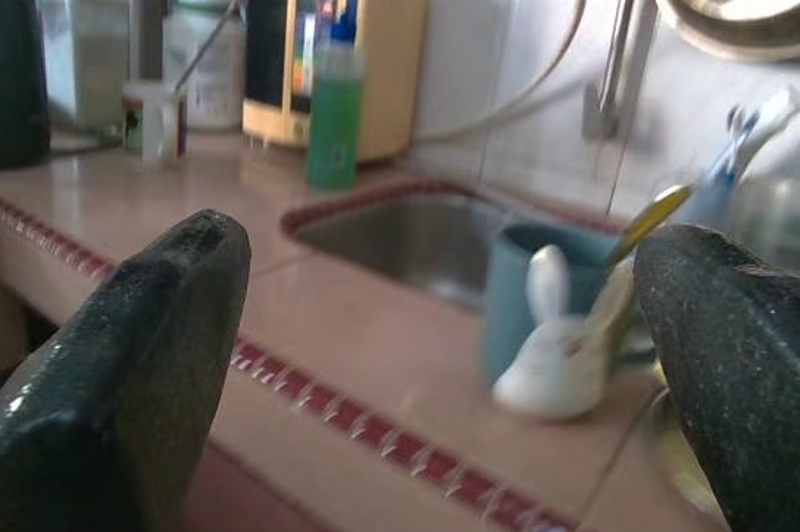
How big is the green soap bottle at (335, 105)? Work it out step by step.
Physical size ≈ 19.9 cm
Opposite edges: (329, 189), (343, 16)
Size in pixels = √((343 − 329)² + (189 − 16)²) = 174 px
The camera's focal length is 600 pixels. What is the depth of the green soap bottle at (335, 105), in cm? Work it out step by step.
Depth = focal length × physical size / size in pixels = 600 × 19.9 / 174 = 68.6 cm
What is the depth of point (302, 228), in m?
0.61
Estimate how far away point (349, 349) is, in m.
0.37
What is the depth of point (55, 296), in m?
0.48
